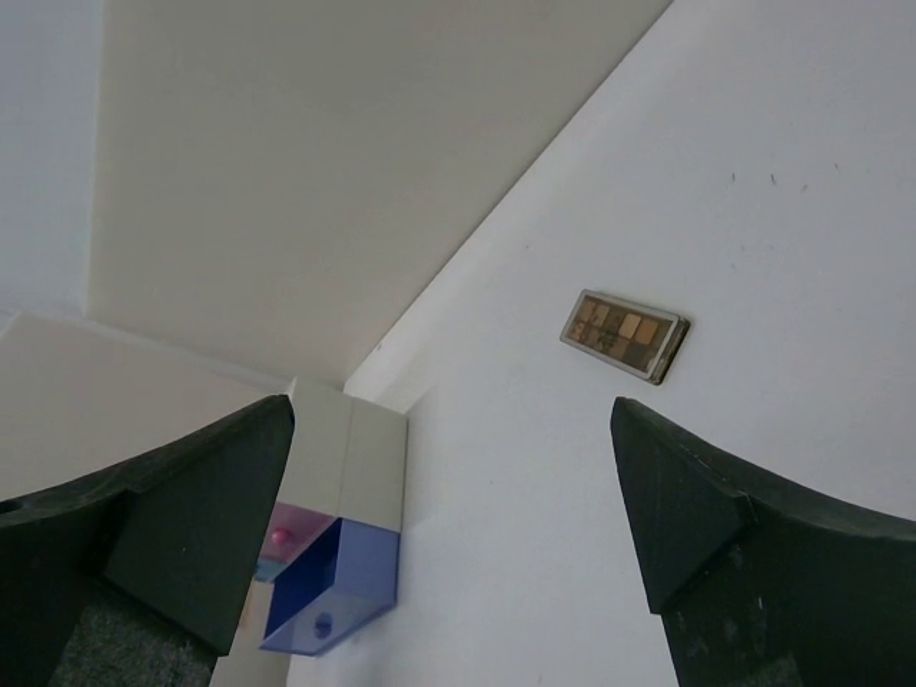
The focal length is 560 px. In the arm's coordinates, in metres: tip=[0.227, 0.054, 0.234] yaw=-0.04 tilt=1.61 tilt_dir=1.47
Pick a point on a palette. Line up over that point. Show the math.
Palette: pixel (634, 337)
Where the gripper would land: (907, 585)
Gap right in the image ≈ -0.089 m
Gap up in the image ≈ 0.212 m
Image right, in the arm's axes = (cos(yaw), sin(yaw)) = (cos(-0.04), sin(-0.04)) = (0.999, -0.040)
Image up, in the arm's axes = (-sin(yaw), cos(yaw)) = (0.040, 0.999)
Move = gap right · image right + gap up · image up = -0.089 · (0.999, -0.040) + 0.212 · (0.040, 0.999) = (-0.080, 0.215) m
Target = tip + move = (0.227, 0.054) + (-0.080, 0.215) = (0.147, 0.269) m
Distance to move = √((-0.080)² + 0.215²) = 0.229 m
Lined up to begin with (within 0.02 m)? 0.229 ≥ 0.02, so no
